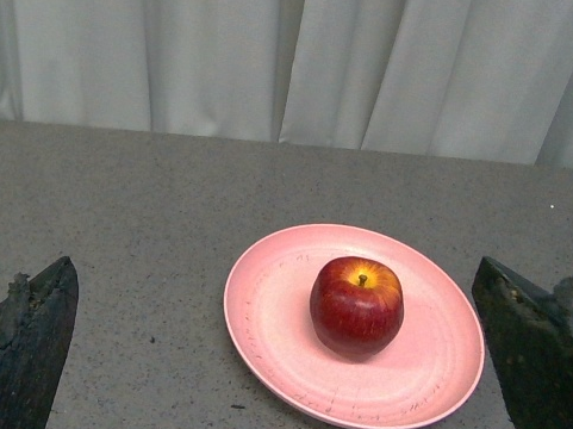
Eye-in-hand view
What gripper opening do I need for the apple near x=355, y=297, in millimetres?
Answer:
74
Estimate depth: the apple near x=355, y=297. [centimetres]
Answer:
38
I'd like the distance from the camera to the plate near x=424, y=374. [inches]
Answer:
16
